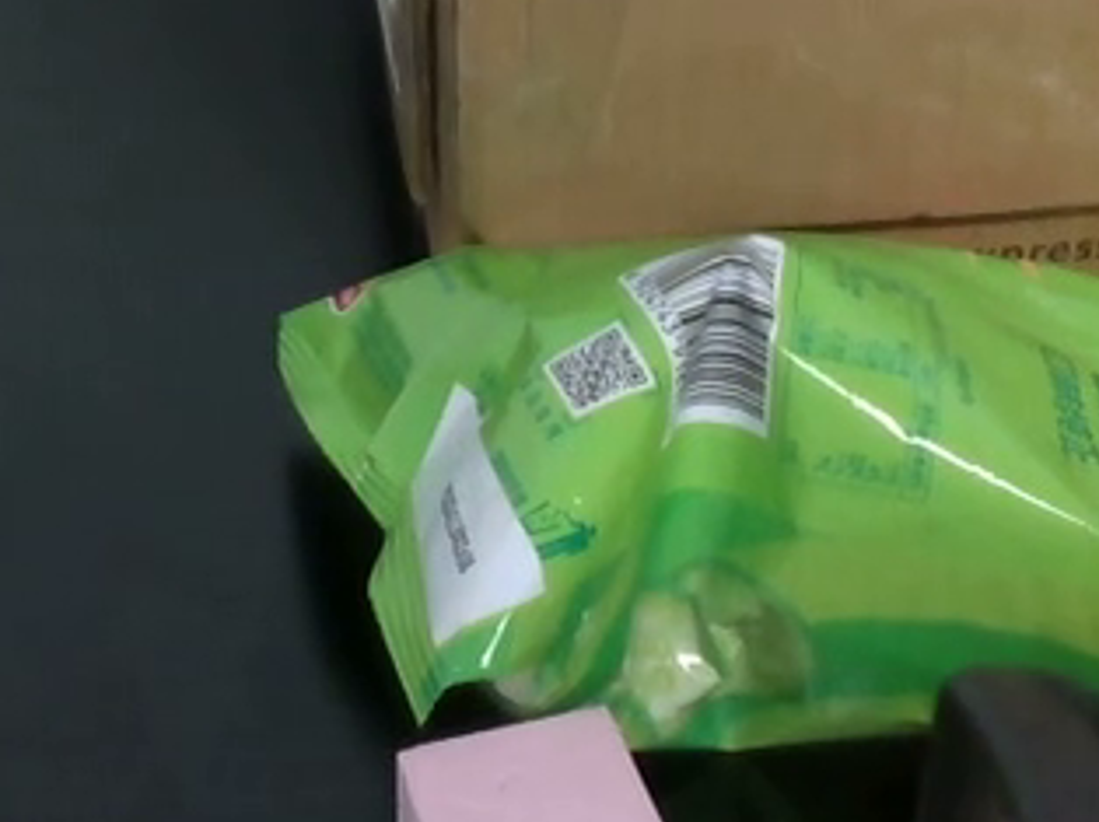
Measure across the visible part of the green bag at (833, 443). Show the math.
True size ≈ 8.0 cm
Opposite edges: (826, 239), (845, 732)
Apparent size = √((845 − 826)² + (732 − 239)²) = 493 px
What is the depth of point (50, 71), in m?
0.515
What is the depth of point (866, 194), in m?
0.395
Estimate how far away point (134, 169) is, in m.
0.482
